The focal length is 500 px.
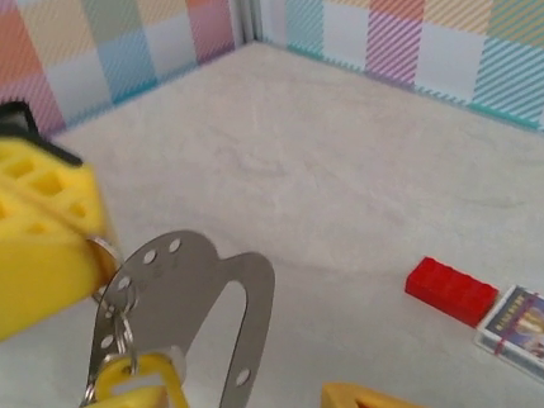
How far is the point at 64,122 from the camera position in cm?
75.8

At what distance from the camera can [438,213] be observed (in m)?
0.50

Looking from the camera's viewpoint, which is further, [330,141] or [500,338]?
[330,141]

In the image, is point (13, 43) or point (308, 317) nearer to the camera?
point (308, 317)

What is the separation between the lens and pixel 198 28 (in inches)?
34.01

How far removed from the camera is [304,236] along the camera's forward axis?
49.6cm

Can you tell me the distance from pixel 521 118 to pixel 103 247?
63.6cm

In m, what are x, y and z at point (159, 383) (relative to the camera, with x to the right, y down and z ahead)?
(-0.028, 0.045, 0.121)

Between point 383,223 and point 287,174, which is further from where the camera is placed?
point 287,174

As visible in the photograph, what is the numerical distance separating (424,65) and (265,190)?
314 mm

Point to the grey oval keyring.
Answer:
(171,278)

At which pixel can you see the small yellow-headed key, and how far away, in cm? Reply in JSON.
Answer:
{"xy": [152, 364], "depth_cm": 12.5}

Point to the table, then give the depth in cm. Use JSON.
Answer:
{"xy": [368, 172], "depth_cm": 56.6}

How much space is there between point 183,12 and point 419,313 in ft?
2.10

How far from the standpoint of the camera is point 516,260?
449 mm

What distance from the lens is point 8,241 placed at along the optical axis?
0.11 m

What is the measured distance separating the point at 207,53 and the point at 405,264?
0.60m

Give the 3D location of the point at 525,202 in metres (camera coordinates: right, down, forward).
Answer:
(0.248, -0.001, 0.506)

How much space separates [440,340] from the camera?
0.39 meters

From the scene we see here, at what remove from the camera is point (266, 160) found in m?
0.60
